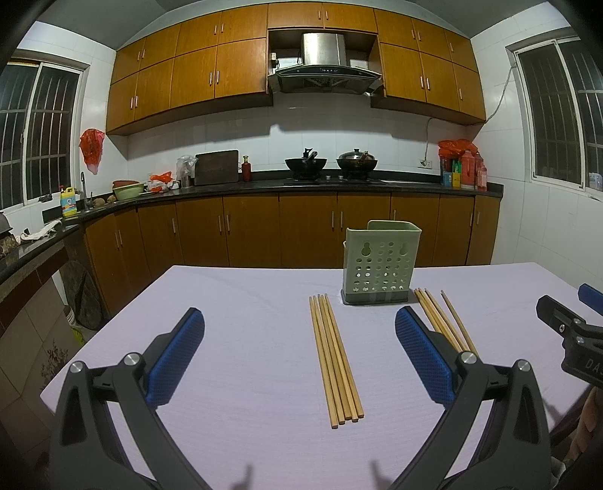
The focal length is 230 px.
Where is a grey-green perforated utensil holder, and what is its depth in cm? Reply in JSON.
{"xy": [380, 254], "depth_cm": 38.5}
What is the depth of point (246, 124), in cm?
185.9
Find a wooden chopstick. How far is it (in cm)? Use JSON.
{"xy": [312, 307], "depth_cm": 41.6}
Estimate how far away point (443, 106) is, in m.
1.453
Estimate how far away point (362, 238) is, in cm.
37.4
